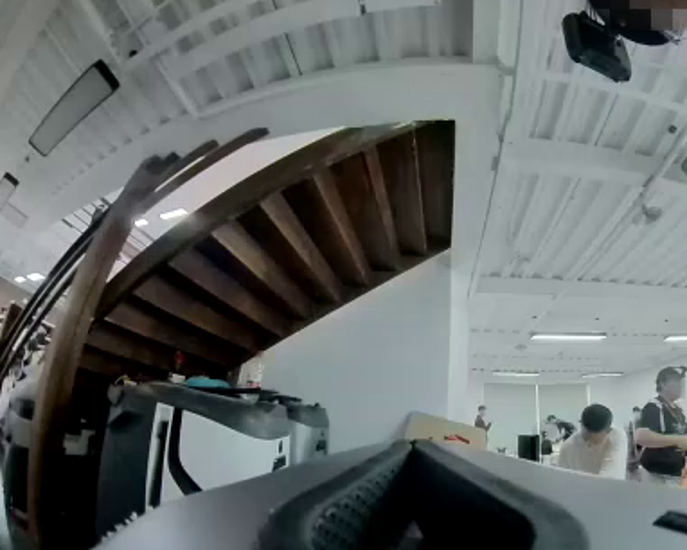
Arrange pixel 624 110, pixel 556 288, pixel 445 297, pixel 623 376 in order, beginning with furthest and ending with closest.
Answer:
pixel 623 376
pixel 556 288
pixel 445 297
pixel 624 110

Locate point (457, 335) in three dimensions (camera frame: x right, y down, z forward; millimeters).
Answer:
(990, 526, 2196)

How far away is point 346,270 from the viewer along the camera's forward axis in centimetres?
205.4

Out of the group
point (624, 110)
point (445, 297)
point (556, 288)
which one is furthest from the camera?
point (556, 288)

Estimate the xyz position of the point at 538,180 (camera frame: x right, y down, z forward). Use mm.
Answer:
(1265, -684, 1496)

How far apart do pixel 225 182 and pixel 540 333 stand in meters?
3.93

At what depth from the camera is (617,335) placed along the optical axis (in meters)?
2.73

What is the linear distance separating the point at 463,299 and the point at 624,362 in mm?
3748

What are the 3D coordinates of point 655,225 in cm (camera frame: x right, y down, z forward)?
(248.2, -51.9, 132.3)

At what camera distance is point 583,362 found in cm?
324.7

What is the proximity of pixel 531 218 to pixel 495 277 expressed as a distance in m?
0.97

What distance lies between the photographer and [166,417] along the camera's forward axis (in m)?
0.79

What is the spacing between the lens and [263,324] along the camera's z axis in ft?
6.61

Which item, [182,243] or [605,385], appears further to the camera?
[605,385]

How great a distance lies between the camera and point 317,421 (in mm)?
1522

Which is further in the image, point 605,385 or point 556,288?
point 605,385

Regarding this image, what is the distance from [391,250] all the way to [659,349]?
504.7 cm

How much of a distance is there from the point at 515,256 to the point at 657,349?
3.80 metres

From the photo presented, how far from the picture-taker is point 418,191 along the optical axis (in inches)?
63.56

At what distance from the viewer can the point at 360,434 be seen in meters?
1.78

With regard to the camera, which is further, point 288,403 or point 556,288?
point 556,288

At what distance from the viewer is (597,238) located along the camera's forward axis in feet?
5.56

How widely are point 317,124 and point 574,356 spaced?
15.697 feet
